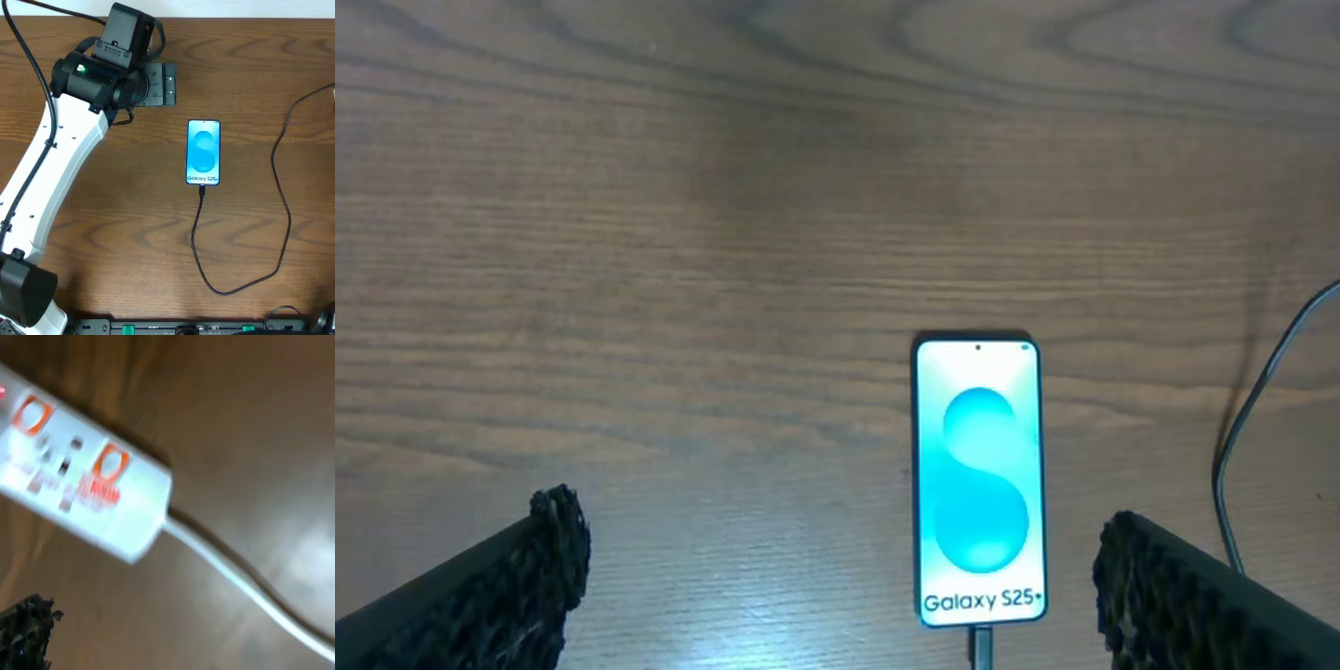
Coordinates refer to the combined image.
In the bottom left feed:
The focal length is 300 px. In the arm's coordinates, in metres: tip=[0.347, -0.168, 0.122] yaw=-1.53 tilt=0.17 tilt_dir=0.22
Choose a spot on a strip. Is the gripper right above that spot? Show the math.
Strip: at (52, 460)
Spot straight below the gripper: (194, 503)
Gap right in the image ~ -0.087 m
Gap up in the image ~ 0.034 m
Image right, in the arm's axes = (cos(yaw), sin(yaw)) = (cos(-1.53), sin(-1.53)) = (0.041, -0.999)
Image up, in the arm's axes = (-sin(yaw), cos(yaw)) = (0.999, 0.041)
Move = gap right * image right + gap up * image up = -0.087 * (0.041, -0.999) + 0.034 * (0.999, 0.041) = (0.030, 0.088) m
Goal = tip + move = (0.347, -0.168) + (0.030, 0.088) = (0.377, -0.080) m
Distance to move = sqrt(0.030**2 + 0.088**2) = 0.093 m
Lined up (within 0.02 m)? 0.093 >= 0.02, so no
